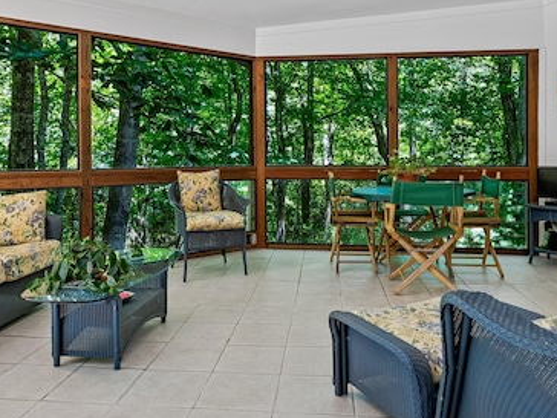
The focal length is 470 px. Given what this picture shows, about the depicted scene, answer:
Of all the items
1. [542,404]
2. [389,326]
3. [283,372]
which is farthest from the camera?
[283,372]

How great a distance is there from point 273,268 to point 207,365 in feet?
7.45

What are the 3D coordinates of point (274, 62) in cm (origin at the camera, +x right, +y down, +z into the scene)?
(-5, -181, 568)

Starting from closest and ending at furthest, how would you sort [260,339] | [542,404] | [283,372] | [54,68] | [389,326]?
[542,404] < [389,326] < [283,372] < [260,339] < [54,68]

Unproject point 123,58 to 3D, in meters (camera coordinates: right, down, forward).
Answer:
(-1.64, -1.59, 4.91)

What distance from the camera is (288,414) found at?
6.84 ft

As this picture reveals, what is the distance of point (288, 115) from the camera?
5.74 m

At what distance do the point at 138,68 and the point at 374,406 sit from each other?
13.8 ft

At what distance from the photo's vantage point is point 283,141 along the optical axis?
577 centimetres

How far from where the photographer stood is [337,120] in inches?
223

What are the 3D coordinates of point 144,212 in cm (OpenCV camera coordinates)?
(-146, 2, 518)

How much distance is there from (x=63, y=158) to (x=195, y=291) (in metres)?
1.92

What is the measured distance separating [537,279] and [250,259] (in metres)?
2.80

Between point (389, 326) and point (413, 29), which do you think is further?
point (413, 29)

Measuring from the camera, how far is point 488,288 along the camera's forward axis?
3.94 m

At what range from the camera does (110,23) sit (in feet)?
15.4

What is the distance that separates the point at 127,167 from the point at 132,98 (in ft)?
2.43

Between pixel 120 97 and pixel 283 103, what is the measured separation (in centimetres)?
192

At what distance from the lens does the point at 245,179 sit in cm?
579

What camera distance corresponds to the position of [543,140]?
16.8 ft

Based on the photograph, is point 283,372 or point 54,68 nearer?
point 283,372

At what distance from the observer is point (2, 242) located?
350 cm

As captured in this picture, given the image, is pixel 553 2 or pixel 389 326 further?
pixel 553 2
